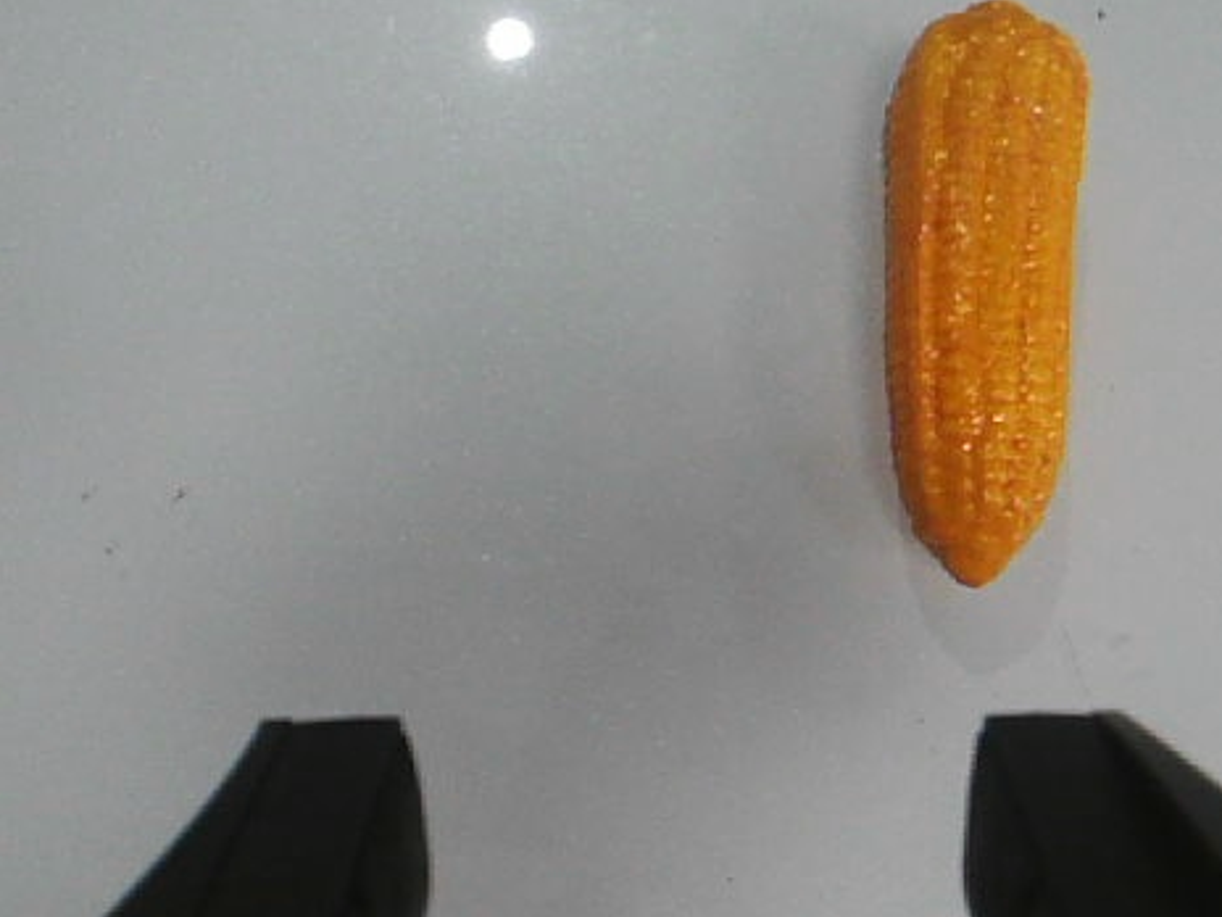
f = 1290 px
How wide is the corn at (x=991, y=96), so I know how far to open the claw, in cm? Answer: 4.1
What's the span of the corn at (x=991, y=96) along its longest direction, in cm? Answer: 13.6
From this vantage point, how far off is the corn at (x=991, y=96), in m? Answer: 0.298
